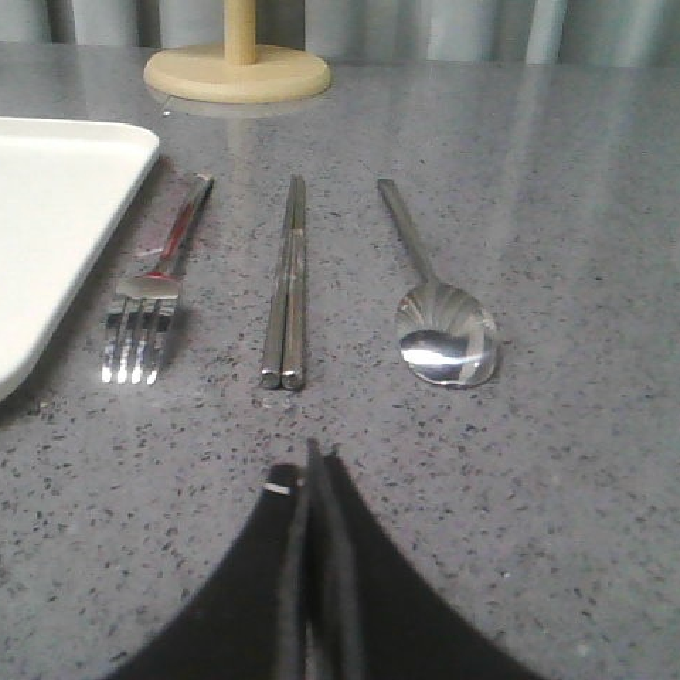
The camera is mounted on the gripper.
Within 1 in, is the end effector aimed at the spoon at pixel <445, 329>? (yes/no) no
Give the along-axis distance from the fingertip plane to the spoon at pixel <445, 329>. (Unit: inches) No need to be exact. 6
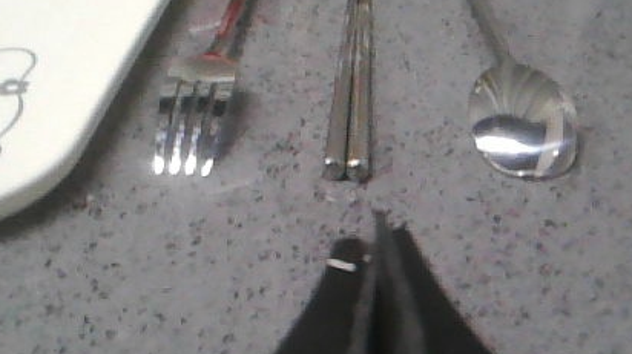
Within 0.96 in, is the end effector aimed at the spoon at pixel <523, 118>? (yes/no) no
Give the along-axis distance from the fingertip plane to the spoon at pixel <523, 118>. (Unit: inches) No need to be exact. 6
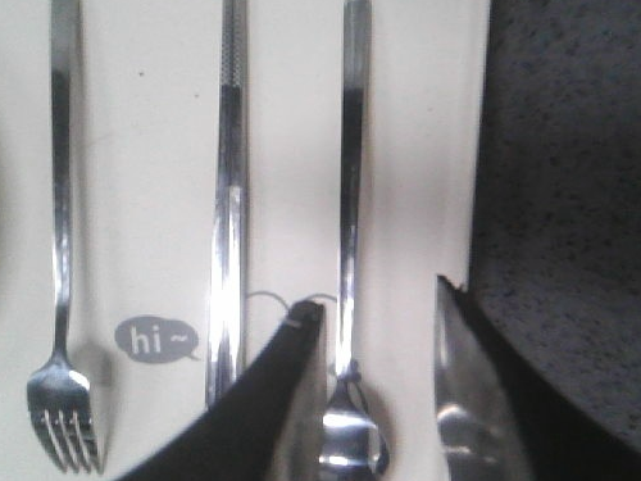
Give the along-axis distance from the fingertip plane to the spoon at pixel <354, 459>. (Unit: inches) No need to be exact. 3
